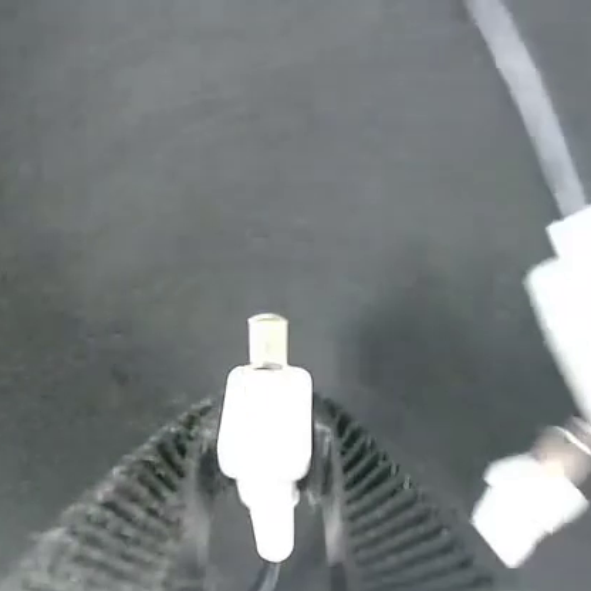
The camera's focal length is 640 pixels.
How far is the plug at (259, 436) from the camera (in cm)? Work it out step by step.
True size ~ 1.7 cm
Edge pixels: (220, 430), (312, 444)
Size in pixels = sqrt((312 - 220)**2 + (444 - 430)**2) = 93 px
Depth = focal length * true size / size in pixels = 640 * 1.7 / 93 = 11.7 cm
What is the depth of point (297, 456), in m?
0.12
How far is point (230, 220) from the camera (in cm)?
15.1
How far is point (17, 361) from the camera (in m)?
0.16
